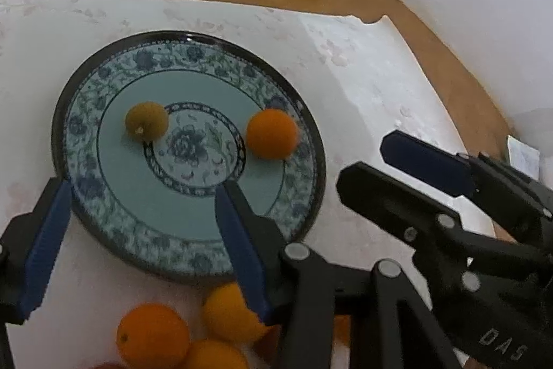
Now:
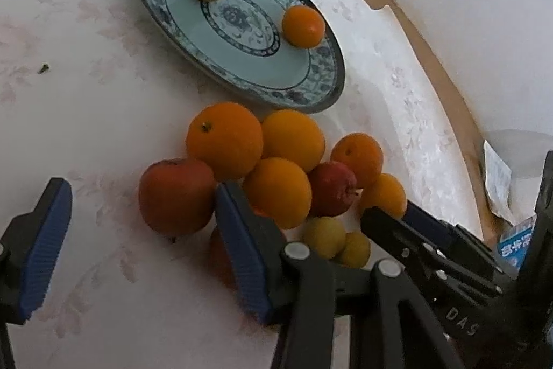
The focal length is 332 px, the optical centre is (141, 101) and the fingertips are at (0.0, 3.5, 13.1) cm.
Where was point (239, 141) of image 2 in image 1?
[160, 350]
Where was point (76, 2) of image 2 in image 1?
[6, 187]
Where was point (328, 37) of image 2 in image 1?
[307, 129]
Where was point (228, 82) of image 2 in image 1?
[165, 266]
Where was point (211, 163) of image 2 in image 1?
[138, 368]
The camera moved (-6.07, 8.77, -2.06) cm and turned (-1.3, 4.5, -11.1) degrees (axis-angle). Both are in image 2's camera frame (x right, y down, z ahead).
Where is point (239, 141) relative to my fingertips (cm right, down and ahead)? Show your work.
Same point in image 1: (160, 350)
Lens distortion: too large to triangulate
Depth by eye ≈ 13.4 cm
Right of the camera ≈ 4.1 cm
Down from the camera ≈ 1.7 cm
From the fingertips = (right, down, depth) - fingertips = (4.1, 1.7, 13.4) - (0.0, 3.5, 13.1) = (4.1, -1.8, 0.3) cm
Between the fingers? maybe
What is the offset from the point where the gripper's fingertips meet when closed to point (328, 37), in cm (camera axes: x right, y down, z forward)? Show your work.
Same point in image 1: (307, 129)
Lens distortion: too large to triangulate
Depth by eye ≈ 24.1 cm
Right of the camera ≈ 15.6 cm
Down from the camera ≈ -5.3 cm
From the fingertips = (right, down, depth) - fingertips = (15.6, -5.3, 24.1) - (0.0, 3.5, 13.1) = (15.6, -8.8, 11.0) cm
Between the fingers? no
